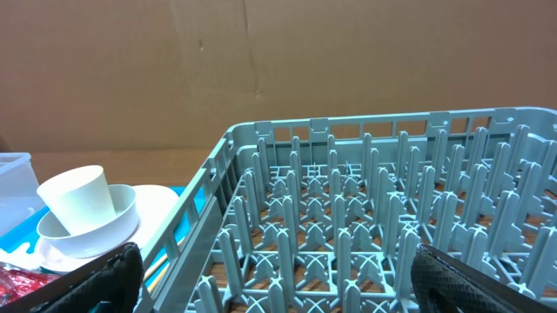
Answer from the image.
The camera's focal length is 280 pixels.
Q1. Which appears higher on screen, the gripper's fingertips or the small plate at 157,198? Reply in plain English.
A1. The small plate at 157,198 is higher in the image.

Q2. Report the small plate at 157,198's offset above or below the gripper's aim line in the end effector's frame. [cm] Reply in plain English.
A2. Move the gripper 17.6 cm down.

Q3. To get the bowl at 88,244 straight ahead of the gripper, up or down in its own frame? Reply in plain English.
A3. Move down.

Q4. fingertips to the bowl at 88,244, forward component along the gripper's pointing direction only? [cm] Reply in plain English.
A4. 19.1 cm along the approach axis.

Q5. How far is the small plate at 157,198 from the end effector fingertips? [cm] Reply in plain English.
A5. 39.9 cm in a straight line.

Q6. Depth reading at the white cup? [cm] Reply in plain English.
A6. The white cup sits about 34.7 cm away.

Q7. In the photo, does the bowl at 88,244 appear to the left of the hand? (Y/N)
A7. Y.

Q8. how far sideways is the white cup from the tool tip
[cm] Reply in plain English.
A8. About 25.1 cm to the left, I think.

